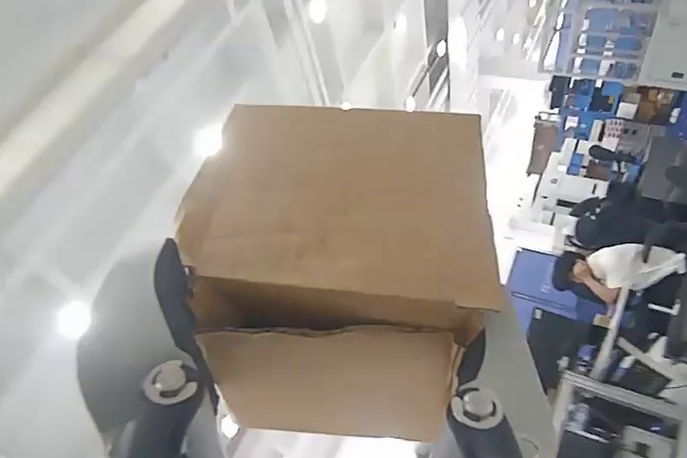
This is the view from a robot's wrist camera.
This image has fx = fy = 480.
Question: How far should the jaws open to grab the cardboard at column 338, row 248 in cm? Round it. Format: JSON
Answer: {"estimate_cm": 7}

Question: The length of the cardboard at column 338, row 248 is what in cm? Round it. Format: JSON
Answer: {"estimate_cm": 10}

